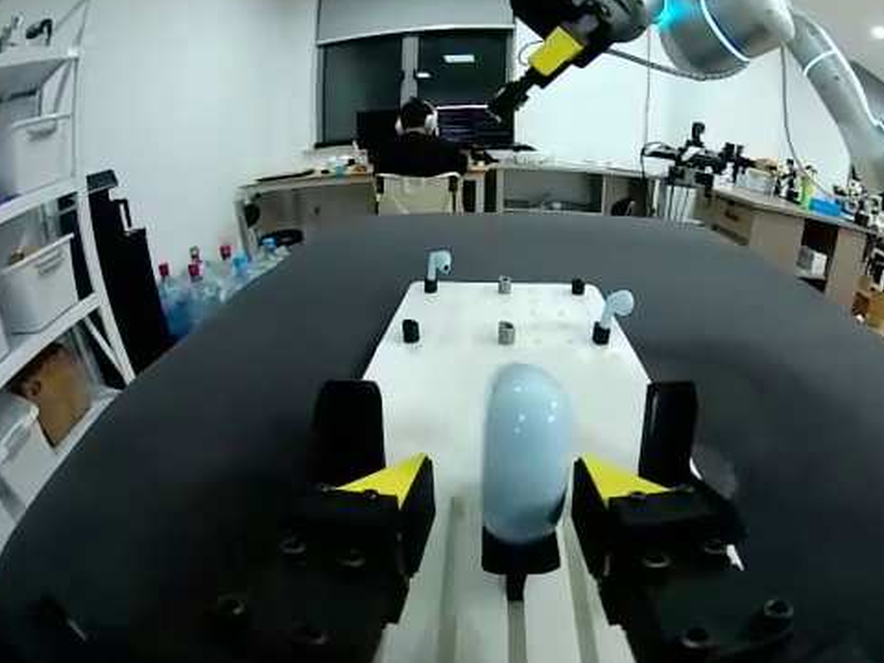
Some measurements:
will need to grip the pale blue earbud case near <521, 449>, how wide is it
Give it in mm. Around 23 millimetres.
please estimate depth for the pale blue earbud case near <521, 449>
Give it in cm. Around 9.0 centimetres.
